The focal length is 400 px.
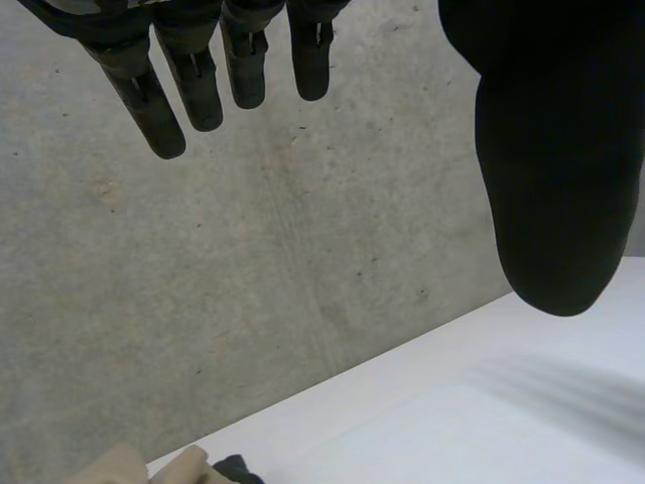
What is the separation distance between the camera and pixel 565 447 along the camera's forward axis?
0.369 m

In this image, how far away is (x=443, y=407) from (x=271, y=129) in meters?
0.489

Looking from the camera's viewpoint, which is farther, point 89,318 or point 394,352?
point 394,352

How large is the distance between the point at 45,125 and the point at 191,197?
21.6 cm

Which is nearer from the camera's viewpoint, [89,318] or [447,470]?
[447,470]

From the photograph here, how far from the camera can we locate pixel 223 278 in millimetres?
630

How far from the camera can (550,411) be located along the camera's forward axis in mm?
422

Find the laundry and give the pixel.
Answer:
[131,466]

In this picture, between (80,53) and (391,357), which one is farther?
(391,357)

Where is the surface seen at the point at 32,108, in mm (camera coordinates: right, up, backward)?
(-402, 190, -542)

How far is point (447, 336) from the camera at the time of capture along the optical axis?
27.73 inches

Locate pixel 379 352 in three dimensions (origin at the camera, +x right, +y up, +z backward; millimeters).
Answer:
(102, -196, -723)

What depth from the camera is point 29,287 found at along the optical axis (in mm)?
542

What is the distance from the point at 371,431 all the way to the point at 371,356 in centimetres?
23.0

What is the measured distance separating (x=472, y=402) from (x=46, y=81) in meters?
0.712

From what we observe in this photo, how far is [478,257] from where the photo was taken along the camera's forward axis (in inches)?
31.43

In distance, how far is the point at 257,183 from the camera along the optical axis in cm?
64.8

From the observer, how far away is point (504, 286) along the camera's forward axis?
2.689 feet
